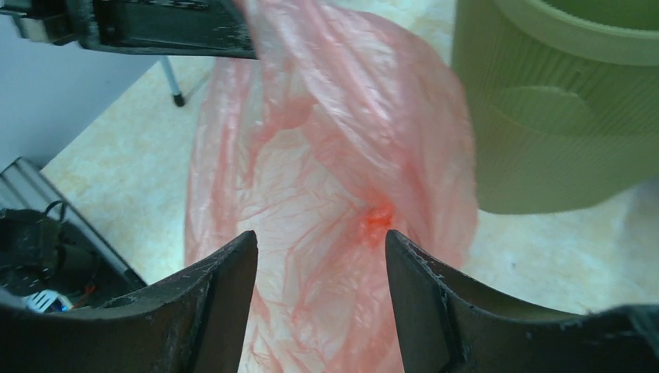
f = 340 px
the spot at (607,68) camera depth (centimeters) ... 18.3
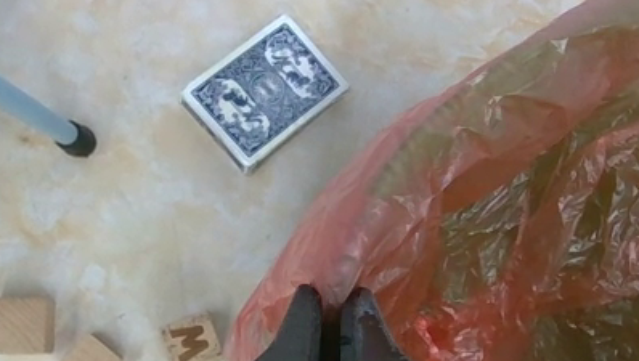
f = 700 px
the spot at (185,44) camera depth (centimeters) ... 46.4
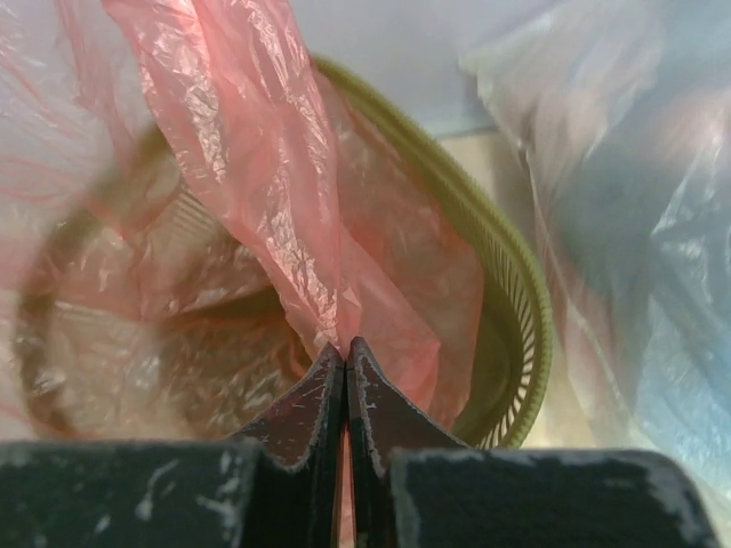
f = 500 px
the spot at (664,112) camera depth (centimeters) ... 26.2
